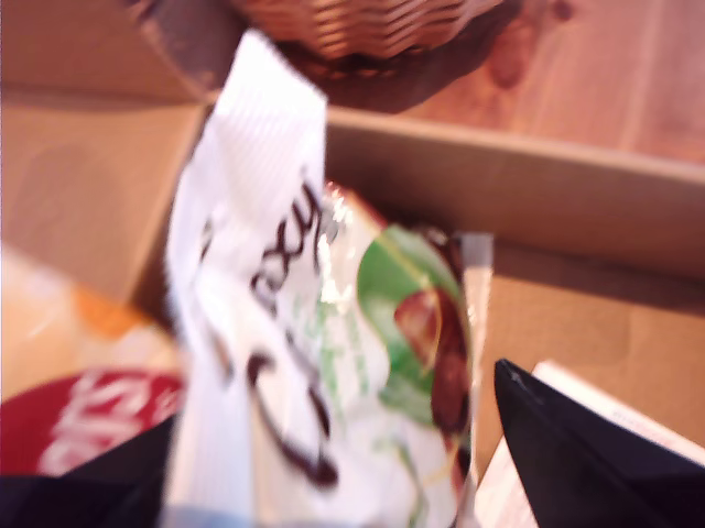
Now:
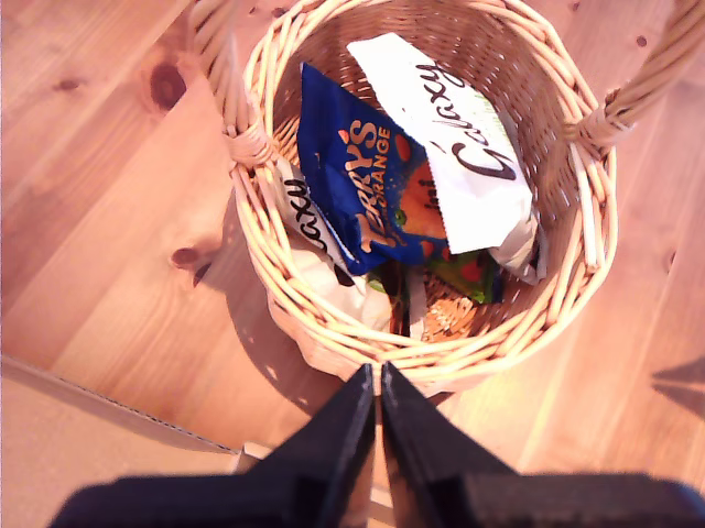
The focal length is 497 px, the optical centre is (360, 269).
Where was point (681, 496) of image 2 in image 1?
on the gripper
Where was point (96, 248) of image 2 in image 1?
out of view
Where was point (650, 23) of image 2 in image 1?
out of view
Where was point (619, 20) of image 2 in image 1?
out of view
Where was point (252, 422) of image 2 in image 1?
hidden
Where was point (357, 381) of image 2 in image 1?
on the gripper
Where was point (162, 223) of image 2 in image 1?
out of view
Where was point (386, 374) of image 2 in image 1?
on the gripper
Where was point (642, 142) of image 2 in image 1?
out of view
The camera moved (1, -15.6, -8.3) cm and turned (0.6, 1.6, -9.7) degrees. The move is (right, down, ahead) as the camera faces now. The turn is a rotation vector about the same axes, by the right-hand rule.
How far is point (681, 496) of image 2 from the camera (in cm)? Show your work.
Same point in image 1: it moves with the camera, so can't triangulate
Depth ≈ 5.4 cm
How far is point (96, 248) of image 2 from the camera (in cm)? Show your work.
Same point in image 1: out of view, so can't triangulate
Depth ≈ 34.4 cm
